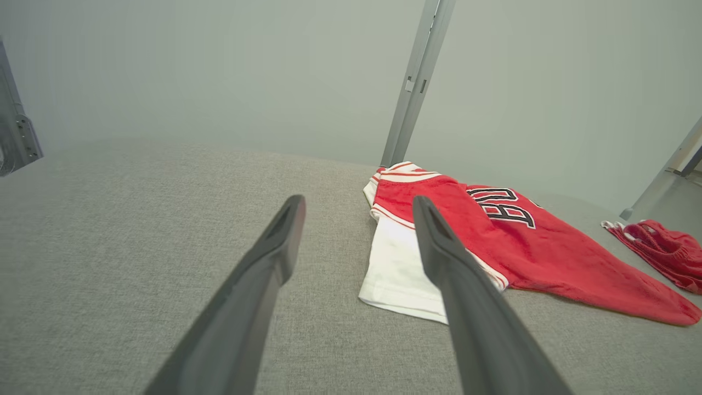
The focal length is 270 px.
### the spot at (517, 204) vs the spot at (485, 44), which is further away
the spot at (485, 44)

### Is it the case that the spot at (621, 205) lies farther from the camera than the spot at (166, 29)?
yes

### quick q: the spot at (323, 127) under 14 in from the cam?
no

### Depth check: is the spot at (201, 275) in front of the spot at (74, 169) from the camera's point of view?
yes

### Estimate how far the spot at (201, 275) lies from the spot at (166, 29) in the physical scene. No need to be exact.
I get 21 in.

